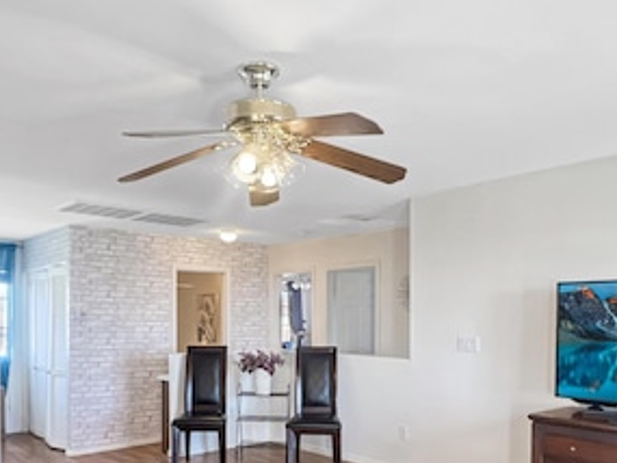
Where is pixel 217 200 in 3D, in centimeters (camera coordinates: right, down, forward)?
(-76, -21, 477)

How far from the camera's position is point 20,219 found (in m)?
5.43

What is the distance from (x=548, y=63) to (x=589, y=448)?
213cm

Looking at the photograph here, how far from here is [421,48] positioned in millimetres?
2374

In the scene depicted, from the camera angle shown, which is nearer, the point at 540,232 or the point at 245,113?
the point at 245,113

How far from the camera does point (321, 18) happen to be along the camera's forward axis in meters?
2.15

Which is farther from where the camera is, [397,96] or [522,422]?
[522,422]

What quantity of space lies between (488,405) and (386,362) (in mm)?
1084

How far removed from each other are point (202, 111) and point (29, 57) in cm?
81

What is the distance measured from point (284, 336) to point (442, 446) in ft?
10.1

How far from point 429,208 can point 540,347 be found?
1.46 meters

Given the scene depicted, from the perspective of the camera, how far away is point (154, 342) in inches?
241

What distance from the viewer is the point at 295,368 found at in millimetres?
5727

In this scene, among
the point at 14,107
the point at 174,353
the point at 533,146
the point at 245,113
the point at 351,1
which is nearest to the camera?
the point at 351,1

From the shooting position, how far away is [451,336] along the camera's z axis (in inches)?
177

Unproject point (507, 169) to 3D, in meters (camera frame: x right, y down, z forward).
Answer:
(1.37, -0.37, 4.13)

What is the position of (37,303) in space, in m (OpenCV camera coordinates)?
(-3.10, 0.87, 6.32)

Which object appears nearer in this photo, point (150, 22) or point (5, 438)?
point (150, 22)

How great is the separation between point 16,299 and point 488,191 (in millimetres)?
5402

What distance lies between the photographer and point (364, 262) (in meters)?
6.37

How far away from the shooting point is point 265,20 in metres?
2.16

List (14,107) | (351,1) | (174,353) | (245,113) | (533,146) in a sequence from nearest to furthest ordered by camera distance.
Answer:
(351,1) < (245,113) < (14,107) < (533,146) < (174,353)

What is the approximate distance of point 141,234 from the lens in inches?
244
